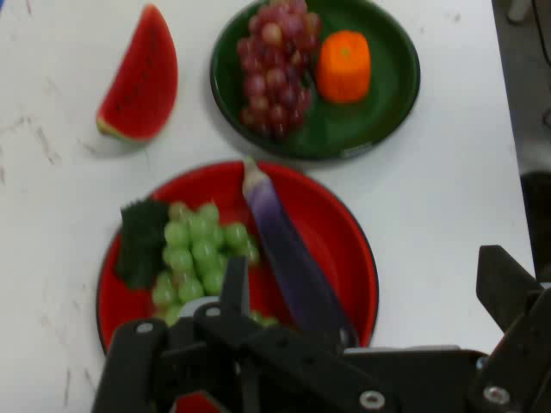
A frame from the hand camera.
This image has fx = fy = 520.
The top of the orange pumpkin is 5.2 cm above the table.
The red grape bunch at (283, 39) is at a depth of 51.9 cm.
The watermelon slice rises 7.5 cm from the table.
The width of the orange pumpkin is 5.5 cm.
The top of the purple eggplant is 4.7 cm above the table.
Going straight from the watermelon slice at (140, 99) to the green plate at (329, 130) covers 19.4 cm.
